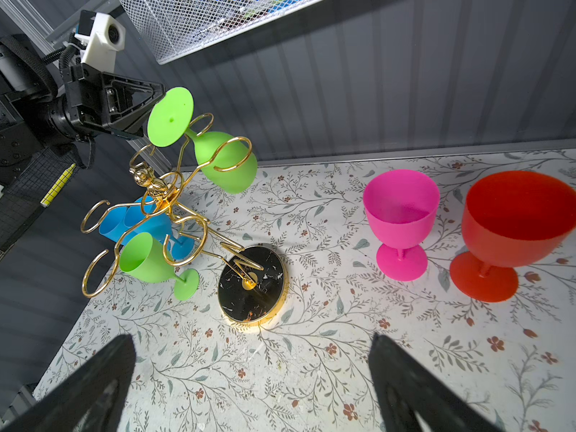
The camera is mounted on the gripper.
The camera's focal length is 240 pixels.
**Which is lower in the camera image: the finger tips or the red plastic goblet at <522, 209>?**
the finger tips

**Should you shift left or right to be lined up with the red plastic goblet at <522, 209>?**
right

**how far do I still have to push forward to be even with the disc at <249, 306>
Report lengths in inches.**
11.0 inches

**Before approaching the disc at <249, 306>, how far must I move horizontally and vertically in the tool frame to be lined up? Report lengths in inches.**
left: 0.1 inches, down: 11.0 inches

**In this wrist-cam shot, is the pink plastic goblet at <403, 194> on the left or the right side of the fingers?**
right

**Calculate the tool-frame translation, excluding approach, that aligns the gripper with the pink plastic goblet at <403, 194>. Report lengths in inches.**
right: 8.6 inches, down: 1.9 inches

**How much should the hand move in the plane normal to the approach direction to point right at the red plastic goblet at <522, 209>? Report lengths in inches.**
right: 12.3 inches, down: 1.4 inches

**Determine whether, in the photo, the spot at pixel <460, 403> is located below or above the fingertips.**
below

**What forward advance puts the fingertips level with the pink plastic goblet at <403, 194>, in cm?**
25.4 centimeters

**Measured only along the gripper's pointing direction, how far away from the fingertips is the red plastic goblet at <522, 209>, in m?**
0.182 meters

